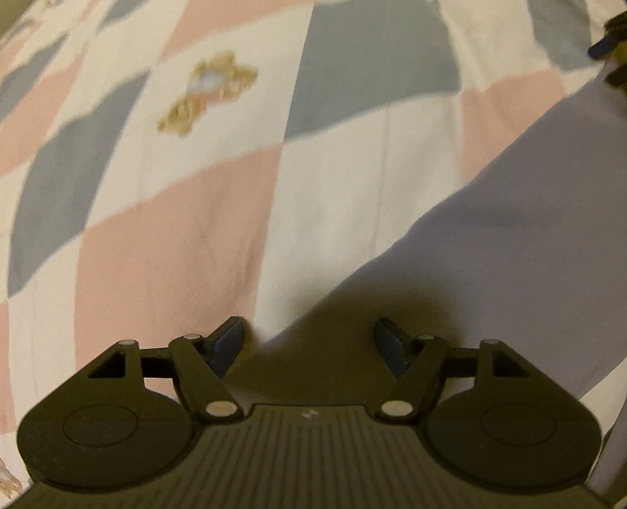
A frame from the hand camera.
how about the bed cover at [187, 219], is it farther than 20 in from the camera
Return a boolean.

false

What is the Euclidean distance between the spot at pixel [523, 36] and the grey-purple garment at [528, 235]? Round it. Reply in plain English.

It comes to 8 in.

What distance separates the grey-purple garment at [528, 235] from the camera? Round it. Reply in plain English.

About 6 in.

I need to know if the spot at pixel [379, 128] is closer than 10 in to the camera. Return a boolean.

true

